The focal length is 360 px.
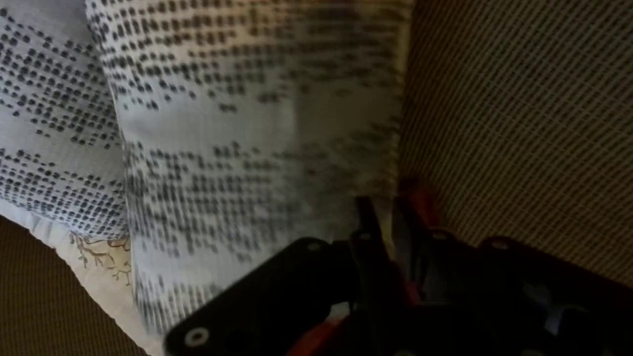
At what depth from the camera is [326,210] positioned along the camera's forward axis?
0.179m

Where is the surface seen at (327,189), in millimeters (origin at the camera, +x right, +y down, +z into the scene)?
(5, 5, 177)

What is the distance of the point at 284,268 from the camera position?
0.109 metres

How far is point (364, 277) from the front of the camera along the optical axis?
98 millimetres

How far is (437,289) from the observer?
112 millimetres

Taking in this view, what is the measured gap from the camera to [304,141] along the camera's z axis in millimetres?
166

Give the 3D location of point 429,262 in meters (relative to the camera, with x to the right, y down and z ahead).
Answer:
(0.036, 0.027, 0.119)

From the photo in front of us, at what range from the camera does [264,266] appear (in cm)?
11.0

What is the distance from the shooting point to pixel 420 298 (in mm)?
130

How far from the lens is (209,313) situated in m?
0.091

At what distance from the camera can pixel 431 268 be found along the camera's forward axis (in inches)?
4.64

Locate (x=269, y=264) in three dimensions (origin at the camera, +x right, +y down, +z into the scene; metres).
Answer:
(-0.015, 0.026, 0.111)
